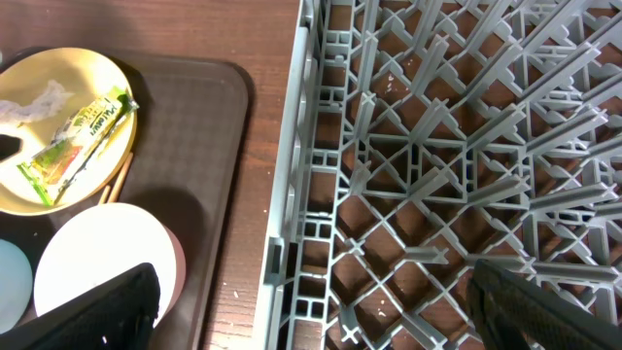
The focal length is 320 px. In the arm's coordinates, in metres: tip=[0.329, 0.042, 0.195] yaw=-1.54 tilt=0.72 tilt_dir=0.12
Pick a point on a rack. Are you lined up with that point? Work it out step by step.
Rack: pixel (438, 146)
Going straight down, the gripper lands at: (325, 274)
Error right in the image ~ 0.109 m
Error up in the image ~ 0.117 m
Image right, in the arm's axes = (cos(yaw), sin(yaw)) = (cos(-1.54), sin(-1.54)) = (0.031, -1.000)
Image up, in the arm's axes = (-sin(yaw), cos(yaw)) = (1.000, 0.031)
Move = error right * image right + error up * image up = 0.109 * (0.031, -1.000) + 0.117 * (1.000, 0.031) = (0.120, -0.105) m
New position = tip + move = (0.329, 0.042) + (0.120, -0.105) = (0.449, -0.063) m
Distance to move = sqrt(0.120**2 + (-0.105)**2) = 0.159 m
Lined up (within 0.02 m)? 0.159 >= 0.02, so no
